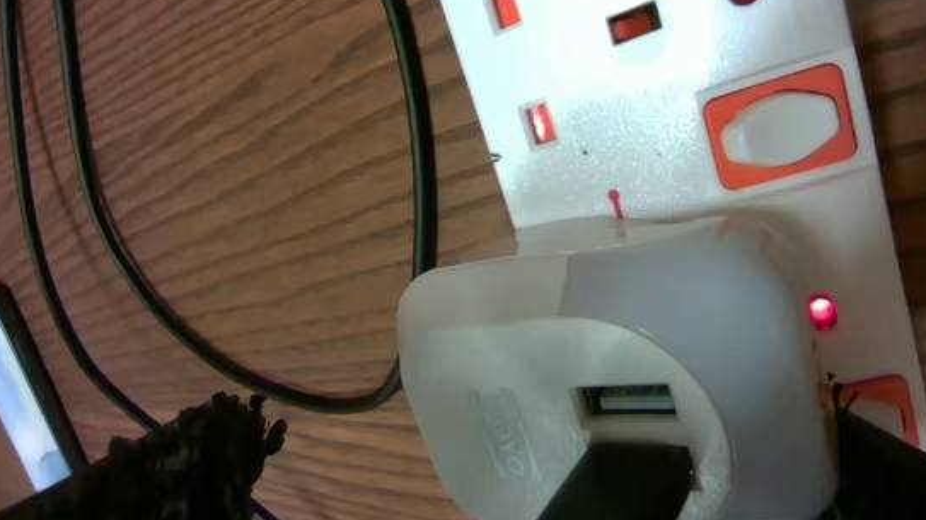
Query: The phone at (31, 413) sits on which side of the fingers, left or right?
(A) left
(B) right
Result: (A) left
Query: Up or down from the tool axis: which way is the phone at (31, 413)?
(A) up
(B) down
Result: (B) down
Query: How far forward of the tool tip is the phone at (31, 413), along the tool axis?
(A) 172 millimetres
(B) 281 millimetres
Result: (A) 172 millimetres
